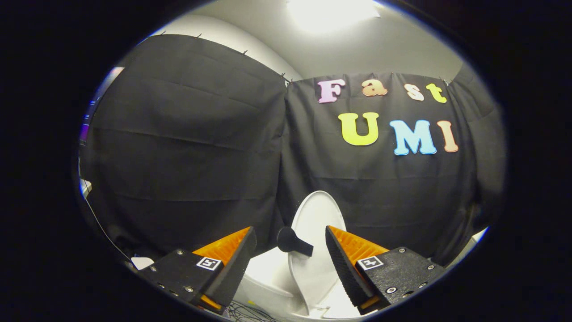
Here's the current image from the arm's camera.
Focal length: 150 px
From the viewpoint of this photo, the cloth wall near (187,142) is 27 in away.
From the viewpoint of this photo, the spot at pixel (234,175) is 37 in away.
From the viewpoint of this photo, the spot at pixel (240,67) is 35 in away.
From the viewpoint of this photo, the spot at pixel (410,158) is 32 in away.
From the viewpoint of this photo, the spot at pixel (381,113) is 37 in away.
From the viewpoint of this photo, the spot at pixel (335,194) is 41 in away.
